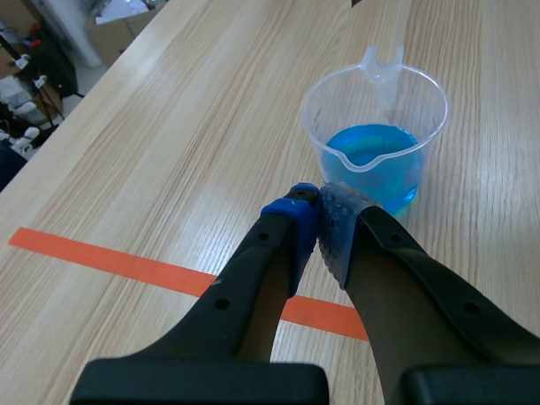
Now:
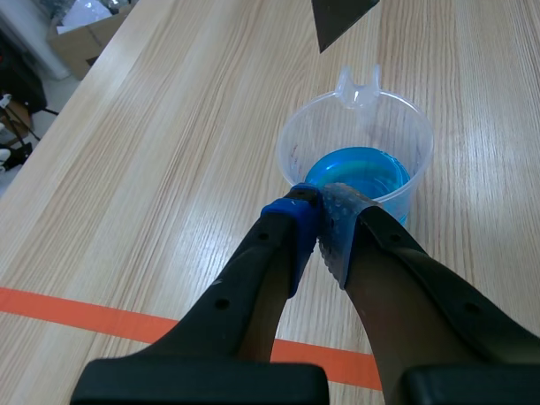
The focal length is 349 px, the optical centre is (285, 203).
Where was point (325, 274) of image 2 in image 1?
hidden
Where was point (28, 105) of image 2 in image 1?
[61, 88]
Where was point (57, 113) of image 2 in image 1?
[86, 99]
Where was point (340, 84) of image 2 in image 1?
[366, 59]
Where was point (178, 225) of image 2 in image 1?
[199, 186]
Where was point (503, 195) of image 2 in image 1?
[513, 180]
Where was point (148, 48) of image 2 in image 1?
[184, 30]
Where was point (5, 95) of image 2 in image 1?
[41, 76]
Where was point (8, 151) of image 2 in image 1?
[37, 130]
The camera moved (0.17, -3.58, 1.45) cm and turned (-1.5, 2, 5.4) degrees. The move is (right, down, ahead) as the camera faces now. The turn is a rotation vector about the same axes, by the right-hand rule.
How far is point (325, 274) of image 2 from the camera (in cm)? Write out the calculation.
Match in image 1: hidden, so can't triangulate
Estimated depth ~ 25.6 cm
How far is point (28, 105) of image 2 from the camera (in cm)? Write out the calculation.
Match in image 1: (61, 88)
Lens distortion: small
Without the rotation = (61, 88) rotated by (1.5, -2, -5.4) degrees = (31, 98)
Parallax in y = 98 - 105 = -7 px, too small to triangulate
Estimated depth ~ 176.5 cm
